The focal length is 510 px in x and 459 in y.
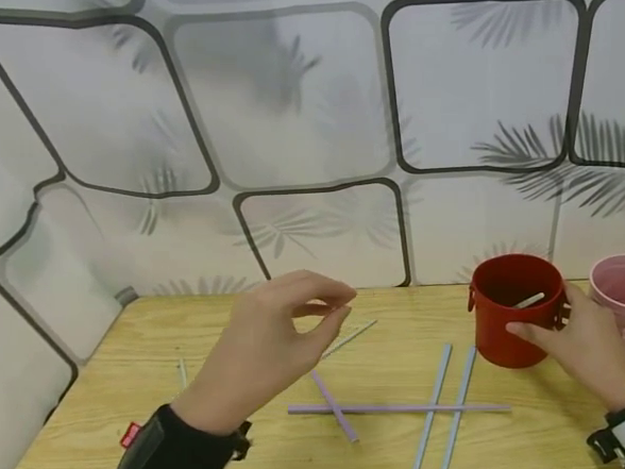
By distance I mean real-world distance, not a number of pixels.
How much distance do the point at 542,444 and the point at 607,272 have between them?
8.89 inches

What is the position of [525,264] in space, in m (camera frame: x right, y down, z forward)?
(0.224, 0.034, 0.513)

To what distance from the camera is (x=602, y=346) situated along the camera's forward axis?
0.406 metres

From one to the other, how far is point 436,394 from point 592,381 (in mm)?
187

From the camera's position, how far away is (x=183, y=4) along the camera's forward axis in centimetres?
49.3

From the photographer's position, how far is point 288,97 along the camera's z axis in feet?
1.766

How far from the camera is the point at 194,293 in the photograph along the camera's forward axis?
2.524 ft

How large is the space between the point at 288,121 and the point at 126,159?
0.180 m

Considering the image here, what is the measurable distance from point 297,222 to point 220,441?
0.328m

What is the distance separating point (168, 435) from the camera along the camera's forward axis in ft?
1.166

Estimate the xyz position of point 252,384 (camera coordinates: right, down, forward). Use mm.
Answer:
(-41, 116, 368)

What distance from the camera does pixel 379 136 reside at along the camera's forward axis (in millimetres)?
563

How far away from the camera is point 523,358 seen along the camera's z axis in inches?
20.58

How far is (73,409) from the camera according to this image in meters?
0.645

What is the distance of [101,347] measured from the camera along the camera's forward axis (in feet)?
2.353

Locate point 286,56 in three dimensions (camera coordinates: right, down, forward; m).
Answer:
(-0.021, -0.185, 0.514)
